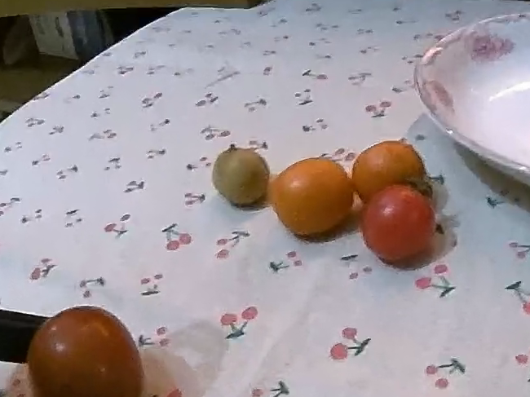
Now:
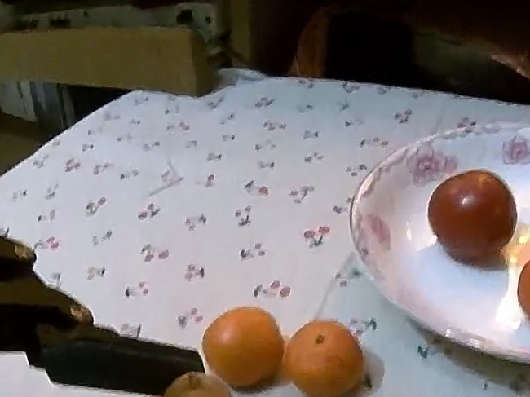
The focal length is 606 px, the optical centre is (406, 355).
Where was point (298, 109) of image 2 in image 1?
[349, 12]
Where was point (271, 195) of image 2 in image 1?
[330, 80]
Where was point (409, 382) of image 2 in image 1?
[480, 228]
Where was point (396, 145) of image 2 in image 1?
[451, 31]
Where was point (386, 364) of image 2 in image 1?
[455, 213]
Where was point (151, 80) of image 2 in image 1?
out of view
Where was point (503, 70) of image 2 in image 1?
out of view
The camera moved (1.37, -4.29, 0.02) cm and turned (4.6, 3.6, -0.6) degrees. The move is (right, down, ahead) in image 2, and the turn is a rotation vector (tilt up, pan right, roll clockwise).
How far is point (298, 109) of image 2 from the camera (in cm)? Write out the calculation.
Same point in image 1: (349, 12)
Lens distortion: too large to triangulate
Depth by eye ~ 41.4 cm
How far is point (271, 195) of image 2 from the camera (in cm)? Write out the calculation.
Same point in image 1: (330, 80)
Lens distortion: too large to triangulate
Depth by eye ~ 33.8 cm
